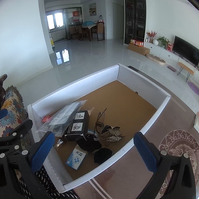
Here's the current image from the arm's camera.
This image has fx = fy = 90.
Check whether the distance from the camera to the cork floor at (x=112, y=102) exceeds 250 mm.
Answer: Yep.
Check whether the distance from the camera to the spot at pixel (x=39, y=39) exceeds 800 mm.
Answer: Yep.
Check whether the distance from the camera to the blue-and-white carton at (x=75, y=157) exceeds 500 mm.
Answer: Nope.
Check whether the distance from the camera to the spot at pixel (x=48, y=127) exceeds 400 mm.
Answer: Nope.
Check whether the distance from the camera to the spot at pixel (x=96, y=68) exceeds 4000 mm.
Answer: Nope.
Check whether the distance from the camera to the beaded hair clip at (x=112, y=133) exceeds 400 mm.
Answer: Nope.
